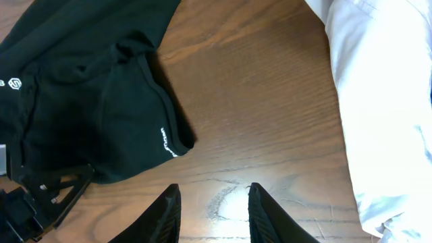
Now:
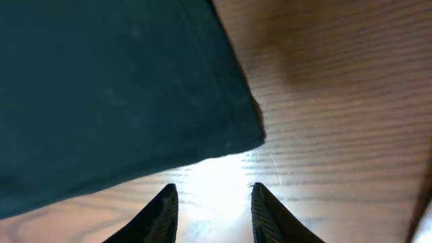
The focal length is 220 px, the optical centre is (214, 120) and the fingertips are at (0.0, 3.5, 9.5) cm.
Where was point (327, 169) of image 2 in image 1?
[290, 138]
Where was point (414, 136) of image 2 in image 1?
[327, 109]
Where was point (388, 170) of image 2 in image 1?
[322, 133]
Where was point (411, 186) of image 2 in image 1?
[339, 141]
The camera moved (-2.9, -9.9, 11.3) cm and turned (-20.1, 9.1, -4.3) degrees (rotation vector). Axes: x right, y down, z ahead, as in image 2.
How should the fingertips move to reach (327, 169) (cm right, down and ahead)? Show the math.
Match in image 1: (290, 138)
Lens distortion: small
Without the rotation = (290, 138) rotated by (20.1, -9.1, 4.3) degrees = (255, 64)
Shift in y = 64 - 169 = -105 px
Pixels from centre = 64 - 120 = -56 px
Depth = (focal length · move down - pixels from centre · move ahead) / shift = (220 · (-9.9) - (-56) · 11.3) / (-105) = (-2178 - (-632.8)) / (-105) = -1545.2 / (-105) = 14.7 cm
Right of the camera = (x - centre x) · depth / focal length = (327 - 214) · 14.7 / 220 = 7.6 cm
Down from the camera = (y - centre y) · depth / focal length = (169 - 120) · 14.7 / 220 = 3.3 cm
From the fingertips = (right, down, depth) - fingertips = (7.6, 3.3, 14.7) - (0.0, 3.5, 9.5) = (7.6, -0.2, 5.2) cm
If I closed now, would that point be between the fingertips? no
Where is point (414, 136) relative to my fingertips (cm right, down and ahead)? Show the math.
Match in image 1: (327, 109)
Lens distortion: small
Without the rotation = (327, 109) rotated by (20.1, -9.1, 4.3) degrees = (296, 38)
Shift in x = 296 - 414 = -118 px
Pixels from centre = 296 - 214 = 82 px
Depth = (focal length · move right - pixels from centre · move ahead) / shift = (220 · (-2.9) - 82 · 11.3) / (-118) = (-638 - 926.6) / (-118) = -1564.6 / (-118) = 13.3 cm
Right of the camera ≈ 12.3 cm
Down from the camera ≈ 0.9 cm
From the fingertips = (right, down, depth) - fingertips = (12.3, 0.9, 13.3) - (0.0, 3.5, 9.5) = (12.3, -2.6, 3.8) cm
If I closed now, would that point be between the fingertips? no
